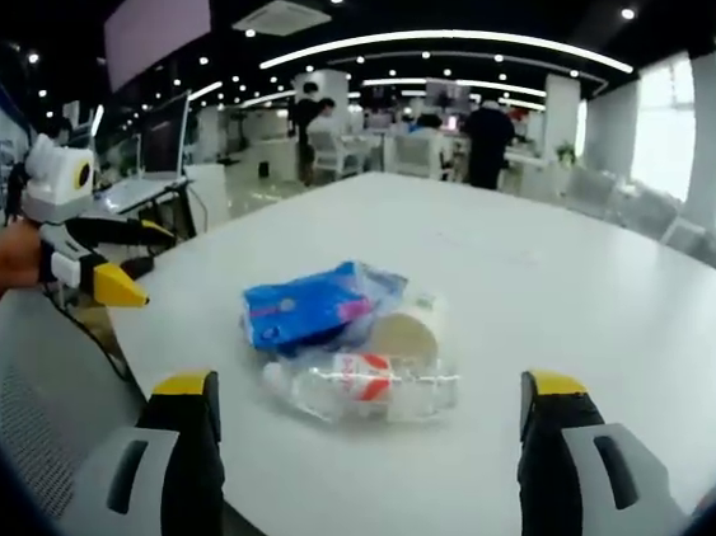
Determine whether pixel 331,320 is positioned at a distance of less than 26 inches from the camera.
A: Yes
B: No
A
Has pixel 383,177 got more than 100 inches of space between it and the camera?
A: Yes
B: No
B
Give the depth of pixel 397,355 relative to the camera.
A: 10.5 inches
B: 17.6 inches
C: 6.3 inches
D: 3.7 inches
A
